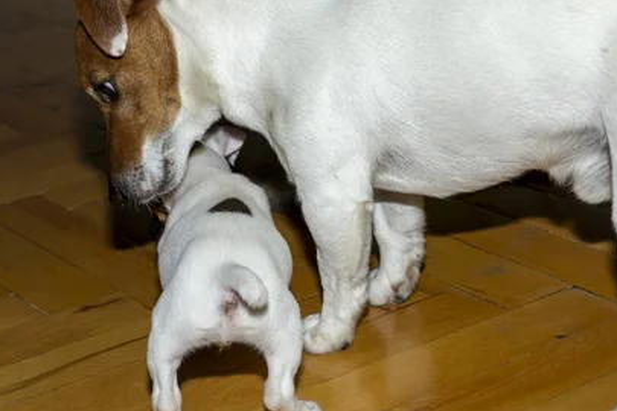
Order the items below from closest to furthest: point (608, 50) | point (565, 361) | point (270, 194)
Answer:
point (608, 50) → point (565, 361) → point (270, 194)

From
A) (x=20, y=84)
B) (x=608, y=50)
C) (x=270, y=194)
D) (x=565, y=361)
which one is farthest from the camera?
(x=20, y=84)

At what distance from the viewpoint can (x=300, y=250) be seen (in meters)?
3.04

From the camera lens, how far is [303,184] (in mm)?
2432

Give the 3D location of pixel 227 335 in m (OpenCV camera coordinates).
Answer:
(-0.13, 0.21, 2.19)

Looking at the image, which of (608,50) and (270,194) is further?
(270,194)

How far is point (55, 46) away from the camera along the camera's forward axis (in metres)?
4.67

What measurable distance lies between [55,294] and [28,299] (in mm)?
58

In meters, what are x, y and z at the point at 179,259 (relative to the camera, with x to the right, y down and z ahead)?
(-0.22, 0.09, 2.31)

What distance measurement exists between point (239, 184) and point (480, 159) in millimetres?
446

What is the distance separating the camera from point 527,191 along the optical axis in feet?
10.7

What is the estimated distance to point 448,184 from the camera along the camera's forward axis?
97.2 inches

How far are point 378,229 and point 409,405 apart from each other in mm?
494

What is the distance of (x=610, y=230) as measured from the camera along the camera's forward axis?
3012 millimetres

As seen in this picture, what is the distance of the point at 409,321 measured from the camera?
2.69 m

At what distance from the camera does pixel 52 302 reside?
285cm

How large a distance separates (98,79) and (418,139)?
607mm

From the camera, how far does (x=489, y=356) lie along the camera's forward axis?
2.52m

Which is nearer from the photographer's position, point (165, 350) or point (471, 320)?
point (165, 350)

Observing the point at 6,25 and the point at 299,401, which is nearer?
the point at 299,401

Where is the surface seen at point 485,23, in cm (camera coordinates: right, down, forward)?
(29, -30, 224)

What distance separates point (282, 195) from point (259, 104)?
854 millimetres

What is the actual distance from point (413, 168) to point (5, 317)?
36.6 inches
